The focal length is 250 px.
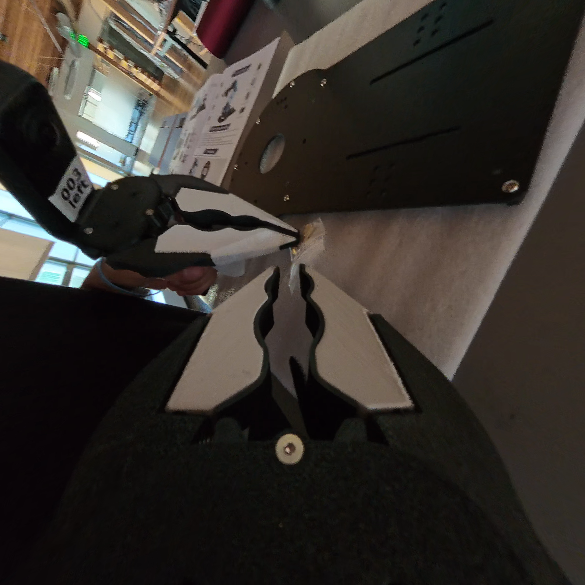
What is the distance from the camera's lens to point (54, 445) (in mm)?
150

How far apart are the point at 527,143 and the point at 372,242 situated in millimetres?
74

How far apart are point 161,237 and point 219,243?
44 millimetres

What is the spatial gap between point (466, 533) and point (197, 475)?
0.048 meters

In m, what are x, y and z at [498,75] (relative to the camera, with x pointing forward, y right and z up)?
(0.112, 0.094, 0.099)

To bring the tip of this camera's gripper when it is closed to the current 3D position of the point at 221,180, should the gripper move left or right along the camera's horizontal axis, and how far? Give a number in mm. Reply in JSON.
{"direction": "left", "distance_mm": 103}

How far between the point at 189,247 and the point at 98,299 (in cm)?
13.3

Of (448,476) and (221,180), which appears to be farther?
(221,180)

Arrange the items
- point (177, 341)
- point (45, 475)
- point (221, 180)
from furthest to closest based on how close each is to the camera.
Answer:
1. point (221, 180)
2. point (45, 475)
3. point (177, 341)

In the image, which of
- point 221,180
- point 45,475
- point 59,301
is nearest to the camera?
point 45,475

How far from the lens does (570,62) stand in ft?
0.335

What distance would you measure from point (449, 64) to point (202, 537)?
0.688 ft

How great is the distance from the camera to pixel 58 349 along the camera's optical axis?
0.183m

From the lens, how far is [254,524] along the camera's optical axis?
4.2 centimetres

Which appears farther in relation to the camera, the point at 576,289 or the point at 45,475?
the point at 45,475

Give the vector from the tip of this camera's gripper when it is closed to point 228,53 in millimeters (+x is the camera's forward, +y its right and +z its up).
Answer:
(346, -130, 470)

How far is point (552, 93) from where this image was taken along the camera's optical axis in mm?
96

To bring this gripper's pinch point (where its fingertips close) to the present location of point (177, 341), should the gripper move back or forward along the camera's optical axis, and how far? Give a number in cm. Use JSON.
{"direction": "back", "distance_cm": 6.9}

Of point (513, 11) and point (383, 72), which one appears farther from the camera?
point (383, 72)

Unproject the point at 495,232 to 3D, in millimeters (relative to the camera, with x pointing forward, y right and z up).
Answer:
(106, 88, 26)

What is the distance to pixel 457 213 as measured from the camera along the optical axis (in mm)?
119

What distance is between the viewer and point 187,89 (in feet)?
15.161

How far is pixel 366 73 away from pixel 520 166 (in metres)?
0.136

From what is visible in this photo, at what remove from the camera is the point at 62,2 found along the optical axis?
4635 mm

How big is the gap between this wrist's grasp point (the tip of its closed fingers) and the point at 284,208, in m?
0.081

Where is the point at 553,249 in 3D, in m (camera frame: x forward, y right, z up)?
(0.094, 0.100, 0.016)

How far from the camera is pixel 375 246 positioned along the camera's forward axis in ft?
0.478
